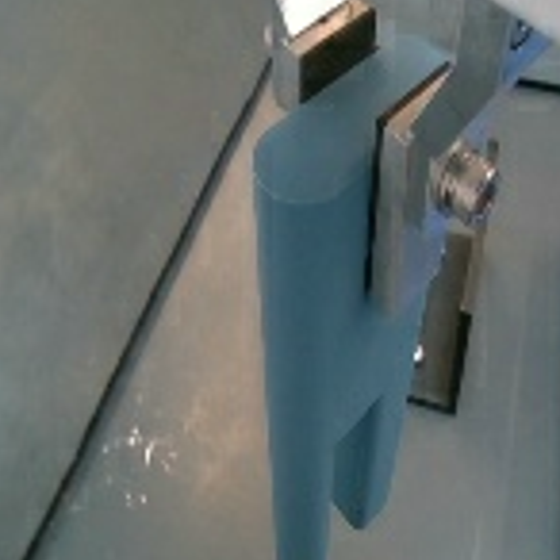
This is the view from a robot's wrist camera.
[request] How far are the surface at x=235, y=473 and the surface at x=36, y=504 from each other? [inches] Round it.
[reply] I'd say 5 in.
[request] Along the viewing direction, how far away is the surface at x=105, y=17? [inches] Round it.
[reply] Maybe 19 in.
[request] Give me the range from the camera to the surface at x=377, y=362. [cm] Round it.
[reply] Approximately 17 cm.
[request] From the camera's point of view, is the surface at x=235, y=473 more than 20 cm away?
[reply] yes
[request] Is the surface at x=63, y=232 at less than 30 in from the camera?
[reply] yes
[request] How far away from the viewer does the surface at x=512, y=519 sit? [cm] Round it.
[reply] It's about 33 cm away.
